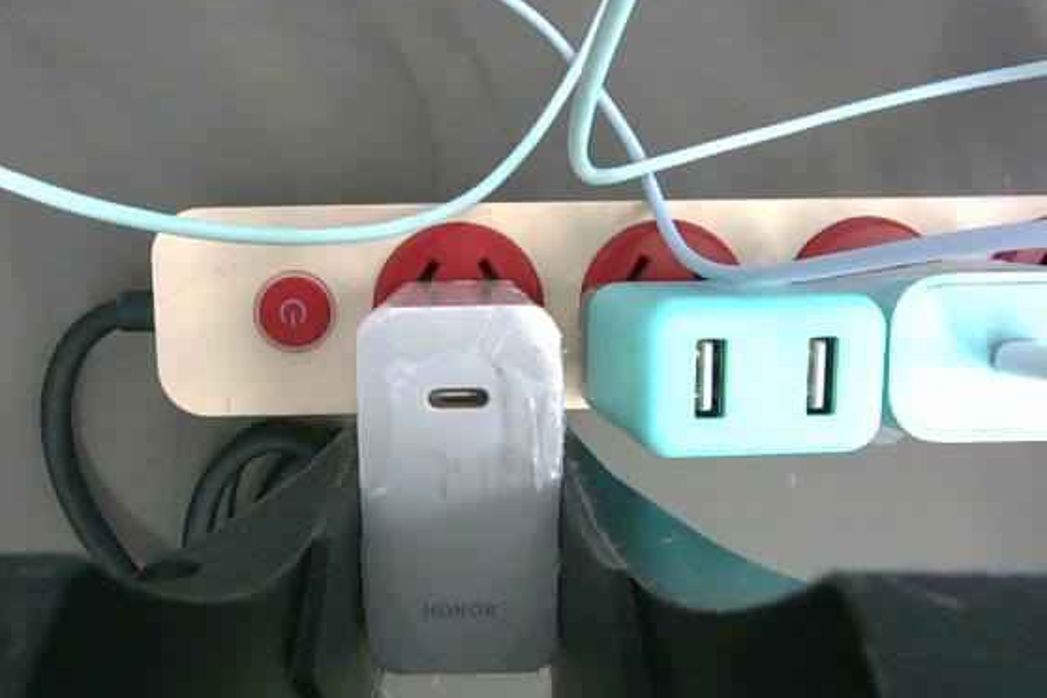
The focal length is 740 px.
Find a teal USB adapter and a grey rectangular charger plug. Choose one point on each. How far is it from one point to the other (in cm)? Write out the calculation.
Teal USB adapter: pixel (728, 376), depth ≈ 11.3 cm
Grey rectangular charger plug: pixel (460, 488), depth ≈ 10.6 cm
Offset in the image plane ≈ 4.4 cm
Depth offset = 11.3 - 10.6 = 0.7 cm
Total distance = √(offset in the image plane² + depth offset²) = √(4.4² + 0.7²) = 4.5 cm
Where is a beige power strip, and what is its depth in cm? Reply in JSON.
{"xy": [222, 338], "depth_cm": 15.4}
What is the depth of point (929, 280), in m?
0.11
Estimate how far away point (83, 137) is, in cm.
18.7
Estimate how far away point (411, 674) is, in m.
0.11
